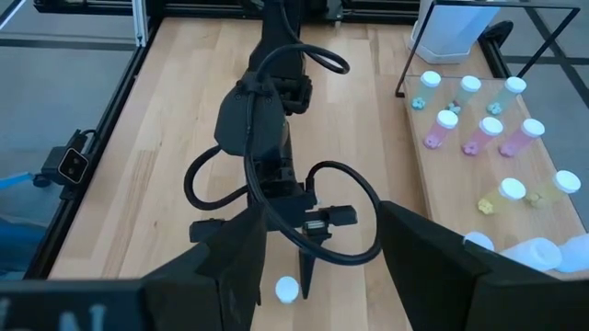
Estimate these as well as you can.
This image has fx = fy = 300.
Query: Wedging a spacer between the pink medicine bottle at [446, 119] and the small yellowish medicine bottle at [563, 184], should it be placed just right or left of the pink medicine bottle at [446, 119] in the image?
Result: right
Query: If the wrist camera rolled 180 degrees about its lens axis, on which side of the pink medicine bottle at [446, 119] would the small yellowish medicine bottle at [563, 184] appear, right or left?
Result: left
